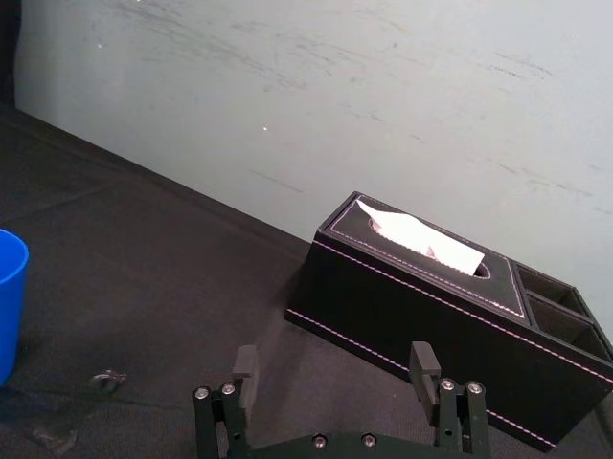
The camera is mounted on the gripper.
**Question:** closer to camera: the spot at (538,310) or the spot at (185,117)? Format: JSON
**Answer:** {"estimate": "spot at (538,310)"}

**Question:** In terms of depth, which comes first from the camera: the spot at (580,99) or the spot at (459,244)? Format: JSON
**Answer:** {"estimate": "spot at (459,244)"}

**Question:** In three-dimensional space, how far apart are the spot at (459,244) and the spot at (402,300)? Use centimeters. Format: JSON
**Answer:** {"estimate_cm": 7.2}

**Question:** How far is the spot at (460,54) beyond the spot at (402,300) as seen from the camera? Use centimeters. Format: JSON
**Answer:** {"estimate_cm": 27.7}

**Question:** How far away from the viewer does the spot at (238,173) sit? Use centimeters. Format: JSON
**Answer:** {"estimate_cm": 77.0}

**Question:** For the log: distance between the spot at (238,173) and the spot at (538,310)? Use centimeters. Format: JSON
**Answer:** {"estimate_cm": 59.7}

